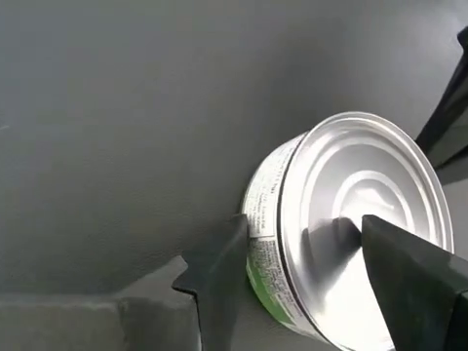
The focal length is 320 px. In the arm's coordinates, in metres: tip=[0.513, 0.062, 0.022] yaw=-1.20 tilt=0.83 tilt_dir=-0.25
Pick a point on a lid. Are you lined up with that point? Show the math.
Lid: at (368, 195)
Going straight down, the gripper lands at: (301, 233)
Gap right in the image ≈ 0.020 m
Gap up in the image ≈ 0.014 m
Image right, in the arm's axes = (cos(yaw), sin(yaw)) = (cos(-1.20), sin(-1.20)) = (0.362, -0.932)
Image up, in the arm's axes = (-sin(yaw), cos(yaw)) = (0.932, 0.362)
Move = gap right × image right + gap up × image up = 0.020 × (0.362, -0.932) + 0.014 × (0.932, 0.362) = (0.020, -0.014) m
Target = tip + move = (0.513, 0.062) + (0.020, -0.014) = (0.533, 0.048) m
Distance to move = √(0.020² + (-0.014)²) = 0.024 m
Lined up (within 0.02 m)? 0.024 ≥ 0.02, so no
